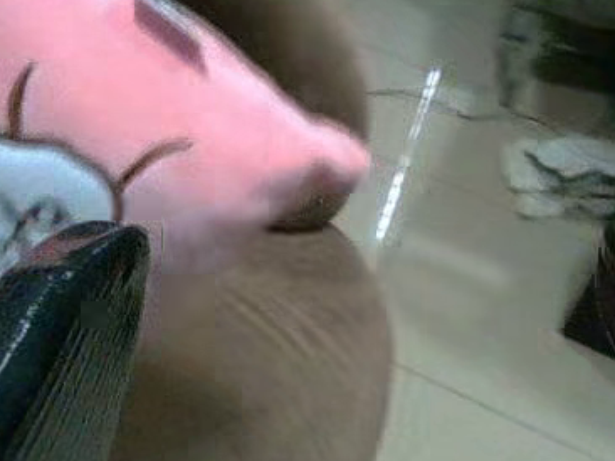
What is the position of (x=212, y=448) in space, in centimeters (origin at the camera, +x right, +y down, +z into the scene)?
(-7.2, 16.3, 52.8)

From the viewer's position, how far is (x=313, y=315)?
66.2 cm

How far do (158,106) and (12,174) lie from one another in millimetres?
49

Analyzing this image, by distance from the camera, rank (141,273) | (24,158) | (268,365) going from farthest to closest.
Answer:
(268,365), (24,158), (141,273)

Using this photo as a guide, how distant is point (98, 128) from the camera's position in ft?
0.705

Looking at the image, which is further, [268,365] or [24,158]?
[268,365]

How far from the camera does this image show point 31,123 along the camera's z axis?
20.8cm

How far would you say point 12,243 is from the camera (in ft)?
0.627

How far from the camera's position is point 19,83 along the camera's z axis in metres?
0.204

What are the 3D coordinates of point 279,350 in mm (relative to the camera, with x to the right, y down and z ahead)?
(-25, 105, 612)

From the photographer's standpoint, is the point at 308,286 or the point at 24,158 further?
the point at 308,286

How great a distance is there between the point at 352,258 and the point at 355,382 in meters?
0.178

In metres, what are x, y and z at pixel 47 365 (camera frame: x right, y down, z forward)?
(-0.025, 0.013, 0.066)

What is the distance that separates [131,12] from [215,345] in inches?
16.36

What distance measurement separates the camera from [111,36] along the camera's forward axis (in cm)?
21.4

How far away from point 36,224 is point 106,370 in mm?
125

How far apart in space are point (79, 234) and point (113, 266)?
11mm

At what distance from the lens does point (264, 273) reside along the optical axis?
0.699 m

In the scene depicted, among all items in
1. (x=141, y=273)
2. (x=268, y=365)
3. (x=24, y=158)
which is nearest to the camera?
(x=141, y=273)

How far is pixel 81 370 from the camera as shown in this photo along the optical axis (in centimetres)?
7.3

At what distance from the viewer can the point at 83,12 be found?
21.0cm

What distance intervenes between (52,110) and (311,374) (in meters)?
0.435
